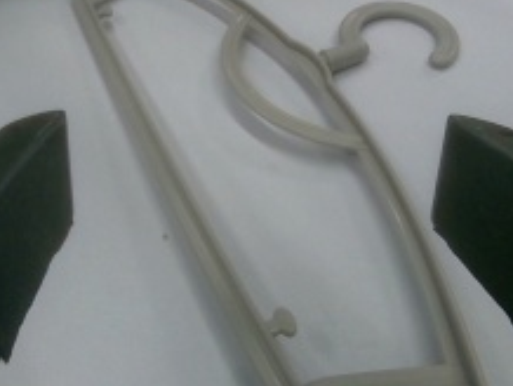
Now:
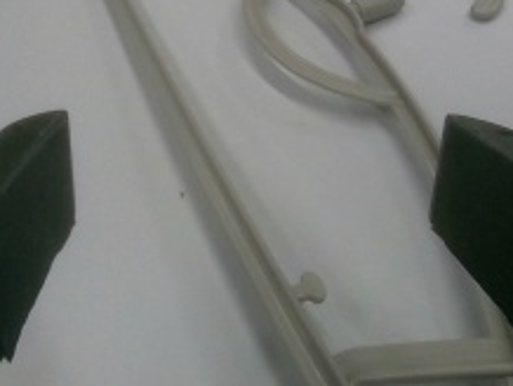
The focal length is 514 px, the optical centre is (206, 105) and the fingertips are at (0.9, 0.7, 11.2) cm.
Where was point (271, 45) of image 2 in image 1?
[247, 94]
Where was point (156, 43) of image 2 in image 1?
[140, 93]
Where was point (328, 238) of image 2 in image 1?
[299, 276]
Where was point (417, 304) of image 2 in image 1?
[381, 336]
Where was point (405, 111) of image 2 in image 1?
[370, 155]
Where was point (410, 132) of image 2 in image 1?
[375, 174]
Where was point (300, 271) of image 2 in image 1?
[273, 307]
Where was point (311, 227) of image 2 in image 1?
[284, 265]
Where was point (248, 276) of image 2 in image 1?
[225, 313]
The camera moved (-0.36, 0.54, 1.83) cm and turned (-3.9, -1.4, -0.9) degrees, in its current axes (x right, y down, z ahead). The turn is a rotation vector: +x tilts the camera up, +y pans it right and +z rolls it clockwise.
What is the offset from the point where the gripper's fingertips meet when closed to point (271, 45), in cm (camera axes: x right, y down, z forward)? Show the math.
Same point in image 1: (247, 94)
Lens distortion: small, but the point shifts too little to triangulate reliably
Depth by eye ≈ 24.6 cm
Right of the camera = (x - centre x) * depth / focal length = (271 - 206) * 24.6 / 514 = 3.1 cm
Down from the camera = (y - centre y) * depth / focal length = (45 - 105) * 24.6 / 514 = -2.9 cm
From the fingertips = (right, down, depth) - fingertips = (3.1, -2.9, 24.6) - (0.9, 0.7, 11.2) = (2.2, -3.6, 13.4) cm
Would the fingertips close on that exact spot? no
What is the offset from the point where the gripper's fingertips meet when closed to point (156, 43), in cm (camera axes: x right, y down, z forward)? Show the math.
Same point in image 1: (140, 93)
Lens distortion: small
Without the rotation = (140, 93) rotated by (3.9, 1.4, 0.9) degrees = (153, 57)
Shift in y = 57 - 43 = 14 px
Pixels from centre = 57 - 105 = -48 px
Depth = (focal length * move down - pixels from centre * move ahead) / shift = (514 * 0.54 - (-48) * 1.83) / 14 = (277.56 - (-87.84)) / 14 = 365.4 / 14 = 26.1 cm
Right of the camera = (x - centre x) * depth / focal length = (156 - 206) * 26.1 / 514 = -2.5 cm
Down from the camera = (y - centre y) * depth / focal length = (43 - 105) * 26.1 / 514 = -3.1 cm
From the fingertips = (right, down, depth) - fingertips = (-2.5, -3.1, 26.1) - (0.9, 0.7, 11.2) = (-3.4, -3.8, 14.9) cm
Would the fingertips close on that exact spot? no
